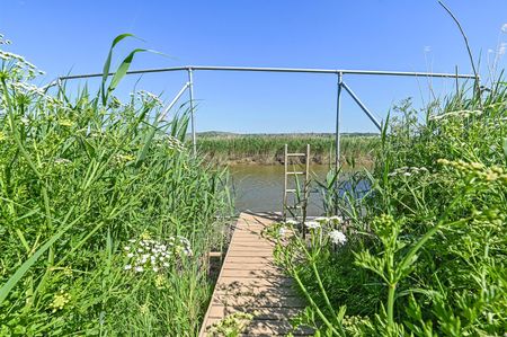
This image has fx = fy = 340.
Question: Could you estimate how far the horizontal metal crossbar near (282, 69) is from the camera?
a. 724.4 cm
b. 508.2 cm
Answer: b

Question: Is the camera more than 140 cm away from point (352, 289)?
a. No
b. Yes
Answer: b

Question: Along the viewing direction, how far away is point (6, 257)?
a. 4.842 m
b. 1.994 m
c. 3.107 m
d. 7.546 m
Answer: b

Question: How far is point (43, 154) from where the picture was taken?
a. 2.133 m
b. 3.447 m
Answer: a

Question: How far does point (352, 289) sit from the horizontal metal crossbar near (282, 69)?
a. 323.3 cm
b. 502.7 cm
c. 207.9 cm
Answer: a

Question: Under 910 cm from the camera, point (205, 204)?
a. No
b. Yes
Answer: b

